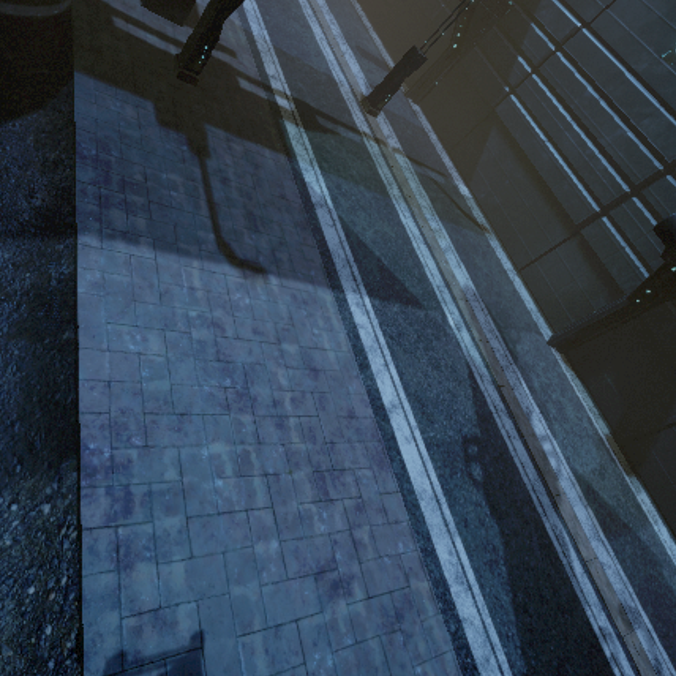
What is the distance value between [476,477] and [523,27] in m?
16.7

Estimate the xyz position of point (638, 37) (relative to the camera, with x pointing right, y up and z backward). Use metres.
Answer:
(9.20, 9.34, -15.82)

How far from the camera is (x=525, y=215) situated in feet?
59.1

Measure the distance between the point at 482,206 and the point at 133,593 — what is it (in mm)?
17544

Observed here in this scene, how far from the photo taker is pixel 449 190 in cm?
1812

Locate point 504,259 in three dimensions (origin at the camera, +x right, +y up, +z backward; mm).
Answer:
(5608, 2771, -17889)

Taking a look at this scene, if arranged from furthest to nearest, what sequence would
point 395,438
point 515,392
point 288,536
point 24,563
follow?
point 515,392
point 395,438
point 288,536
point 24,563

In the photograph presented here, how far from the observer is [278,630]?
609 centimetres

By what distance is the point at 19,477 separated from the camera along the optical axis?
549 centimetres

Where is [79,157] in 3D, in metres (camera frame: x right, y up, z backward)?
(-4.13, 2.89, -7.40)

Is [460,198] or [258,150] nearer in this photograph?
[258,150]

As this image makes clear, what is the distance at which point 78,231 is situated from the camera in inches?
265

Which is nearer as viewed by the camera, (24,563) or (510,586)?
(24,563)

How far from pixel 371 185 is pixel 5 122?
9.18 metres

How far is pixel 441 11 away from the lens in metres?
21.0

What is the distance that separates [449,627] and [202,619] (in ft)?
12.9

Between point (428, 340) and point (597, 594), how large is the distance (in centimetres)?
568

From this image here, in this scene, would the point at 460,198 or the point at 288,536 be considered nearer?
the point at 288,536

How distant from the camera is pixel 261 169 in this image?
35.2 ft

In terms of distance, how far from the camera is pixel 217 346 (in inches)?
294

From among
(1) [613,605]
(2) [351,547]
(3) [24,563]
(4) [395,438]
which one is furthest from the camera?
(1) [613,605]

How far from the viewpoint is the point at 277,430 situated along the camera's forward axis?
747 centimetres

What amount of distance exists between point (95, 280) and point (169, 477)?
282 centimetres
